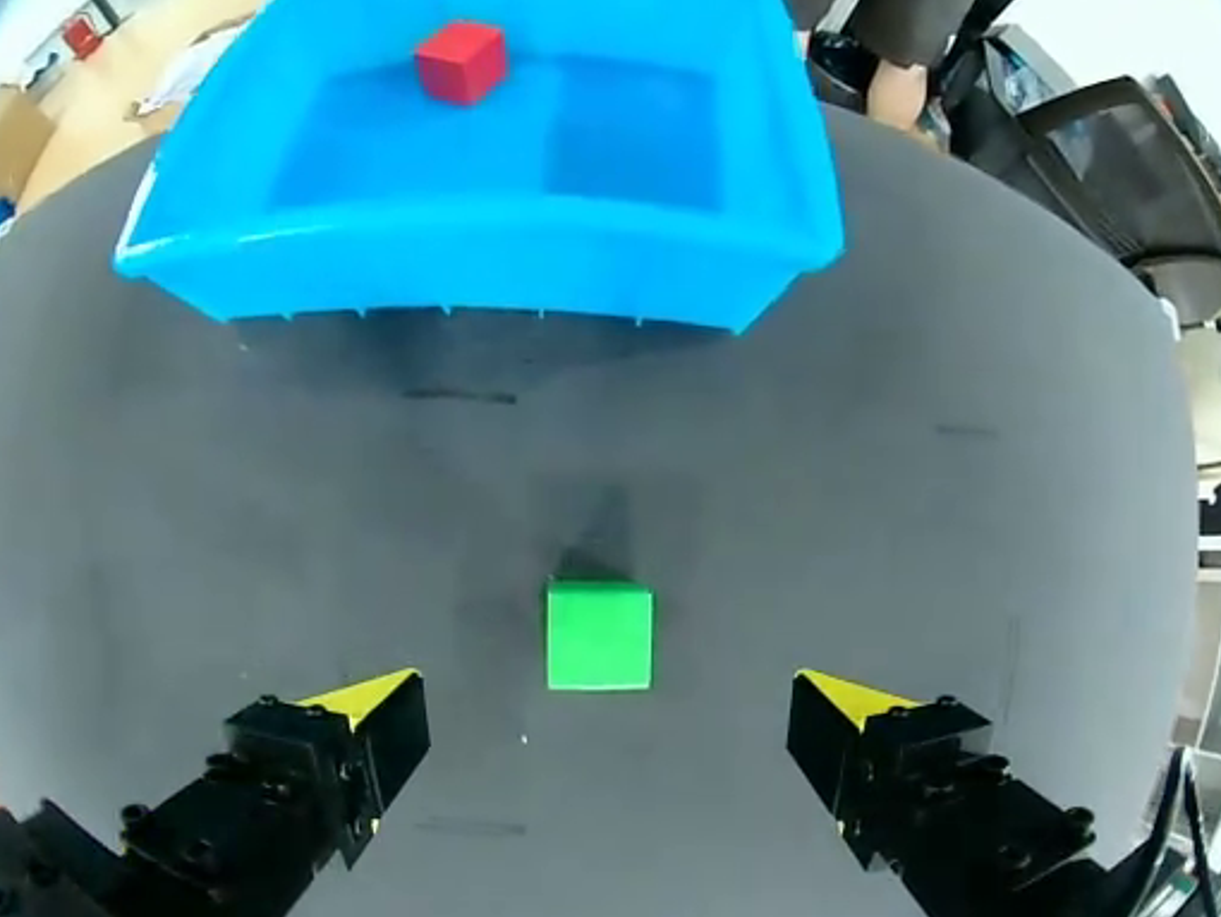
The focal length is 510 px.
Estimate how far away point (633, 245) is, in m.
0.12
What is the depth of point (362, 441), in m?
0.16
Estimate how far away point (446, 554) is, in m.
0.16
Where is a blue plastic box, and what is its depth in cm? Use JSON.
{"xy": [645, 171], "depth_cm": 17.2}
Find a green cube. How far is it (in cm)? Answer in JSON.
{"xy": [597, 618], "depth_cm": 13.6}
